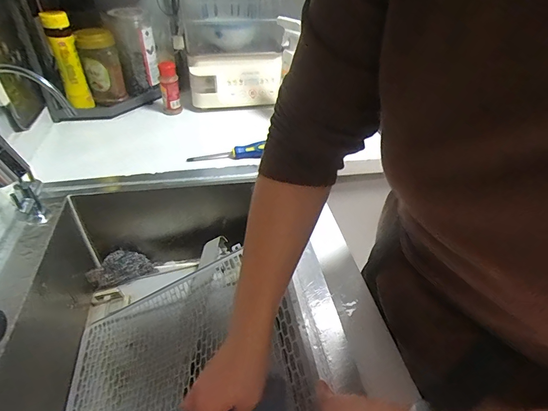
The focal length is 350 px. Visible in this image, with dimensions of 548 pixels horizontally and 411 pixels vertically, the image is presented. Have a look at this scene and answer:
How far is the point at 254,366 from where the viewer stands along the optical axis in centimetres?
37.5

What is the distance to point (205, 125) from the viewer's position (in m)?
0.982

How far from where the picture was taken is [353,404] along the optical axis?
0.337m

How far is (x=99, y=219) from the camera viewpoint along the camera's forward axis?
744 mm

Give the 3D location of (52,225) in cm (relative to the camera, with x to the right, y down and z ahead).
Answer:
(-37.5, 3.4, 59.7)

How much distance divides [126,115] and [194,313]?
56.9 cm

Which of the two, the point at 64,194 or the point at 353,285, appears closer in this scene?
the point at 353,285

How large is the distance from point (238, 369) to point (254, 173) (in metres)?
0.451

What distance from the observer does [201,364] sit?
52.9 cm

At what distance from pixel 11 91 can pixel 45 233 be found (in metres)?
0.377

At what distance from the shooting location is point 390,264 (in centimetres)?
39.2

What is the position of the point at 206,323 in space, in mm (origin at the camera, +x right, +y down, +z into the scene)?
(-111, 196, 584)

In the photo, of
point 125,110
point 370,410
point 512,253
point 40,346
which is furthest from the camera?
point 125,110

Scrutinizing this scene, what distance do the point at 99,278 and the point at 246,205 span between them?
0.333 metres

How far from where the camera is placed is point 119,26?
2.721 feet

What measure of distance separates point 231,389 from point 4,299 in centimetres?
34.6

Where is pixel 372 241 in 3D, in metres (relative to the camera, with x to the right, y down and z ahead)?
(0.242, 0.088, 0.867)

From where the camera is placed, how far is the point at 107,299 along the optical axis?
0.708 meters

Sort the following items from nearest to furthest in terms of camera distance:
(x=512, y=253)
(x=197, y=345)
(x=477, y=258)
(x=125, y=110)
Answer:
(x=512, y=253) < (x=477, y=258) < (x=197, y=345) < (x=125, y=110)

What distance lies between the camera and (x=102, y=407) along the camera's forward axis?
1.795 ft

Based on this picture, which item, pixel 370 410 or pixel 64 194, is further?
pixel 64 194

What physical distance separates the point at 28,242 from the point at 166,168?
1.573ft

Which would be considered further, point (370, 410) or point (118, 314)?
point (118, 314)
